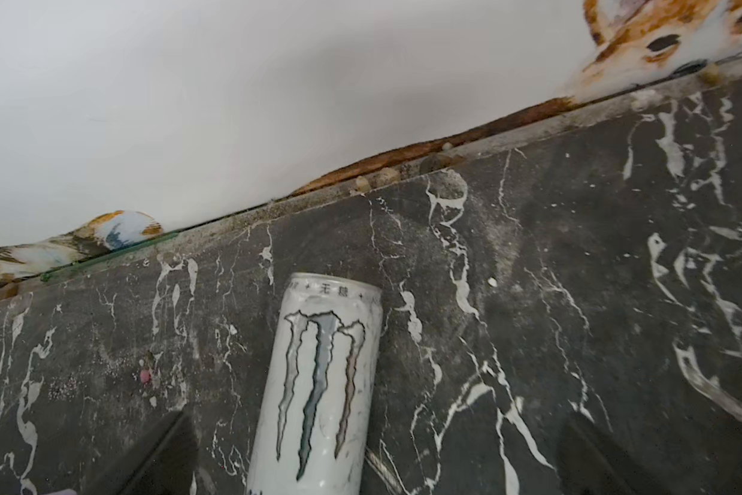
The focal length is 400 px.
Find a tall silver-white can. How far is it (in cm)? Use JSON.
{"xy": [303, 485], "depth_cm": 19.6}
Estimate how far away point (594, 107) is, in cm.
25.9
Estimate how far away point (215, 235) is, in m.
0.32
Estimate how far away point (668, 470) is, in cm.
18.9
